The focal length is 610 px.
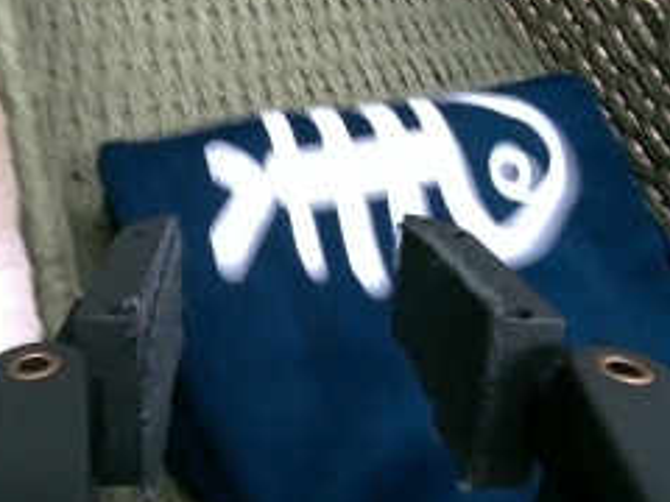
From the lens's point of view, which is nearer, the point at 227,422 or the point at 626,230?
the point at 227,422

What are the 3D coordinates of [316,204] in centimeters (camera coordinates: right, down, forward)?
(-0.7, -1.5, 20.2)

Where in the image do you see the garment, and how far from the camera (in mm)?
[609,255], 243 mm

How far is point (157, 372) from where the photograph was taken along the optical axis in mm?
83

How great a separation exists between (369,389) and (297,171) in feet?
0.240

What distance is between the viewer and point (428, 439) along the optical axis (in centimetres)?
17.9

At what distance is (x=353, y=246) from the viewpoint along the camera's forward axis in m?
0.202

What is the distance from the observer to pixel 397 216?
0.211m

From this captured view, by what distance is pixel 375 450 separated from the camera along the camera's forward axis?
0.175m

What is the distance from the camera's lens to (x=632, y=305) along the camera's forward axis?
0.235 meters

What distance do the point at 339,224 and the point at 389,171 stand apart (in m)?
0.028

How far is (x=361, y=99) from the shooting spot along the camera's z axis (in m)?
0.291

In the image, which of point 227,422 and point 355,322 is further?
point 355,322

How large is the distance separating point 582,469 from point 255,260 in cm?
13.0

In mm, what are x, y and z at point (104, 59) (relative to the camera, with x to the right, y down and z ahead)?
(-102, -85, 254)

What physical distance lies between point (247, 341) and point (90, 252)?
0.275ft

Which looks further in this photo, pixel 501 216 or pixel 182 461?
pixel 501 216

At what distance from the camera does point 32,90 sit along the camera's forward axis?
4.32 inches
